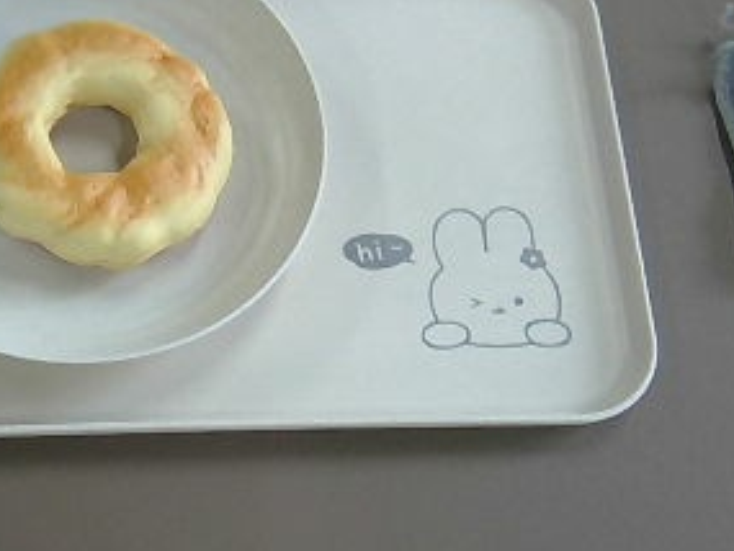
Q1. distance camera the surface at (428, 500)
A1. 454 millimetres

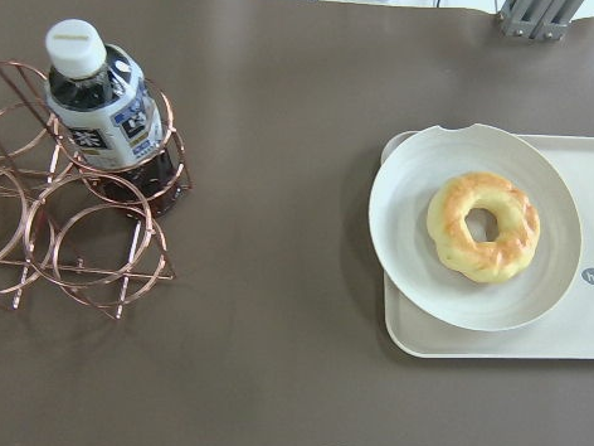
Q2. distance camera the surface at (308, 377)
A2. 493 millimetres

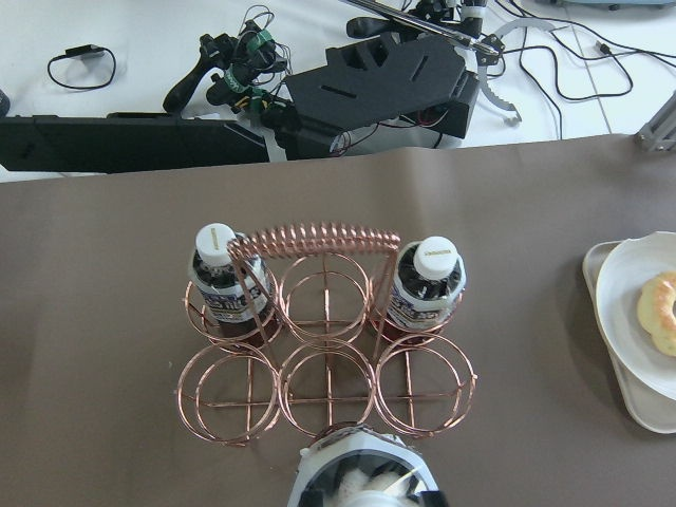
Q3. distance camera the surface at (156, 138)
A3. 644 millimetres

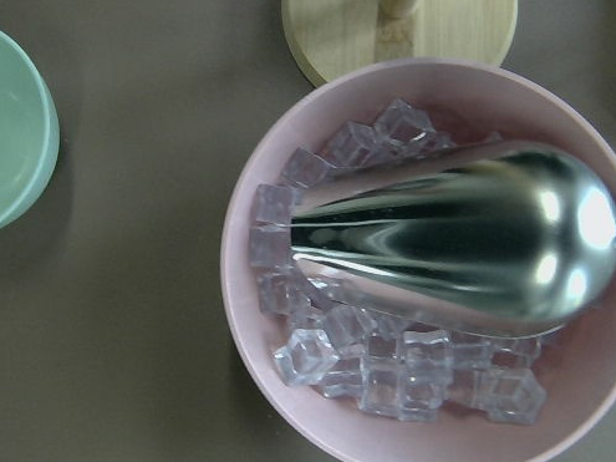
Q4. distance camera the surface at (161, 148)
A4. 378 millimetres

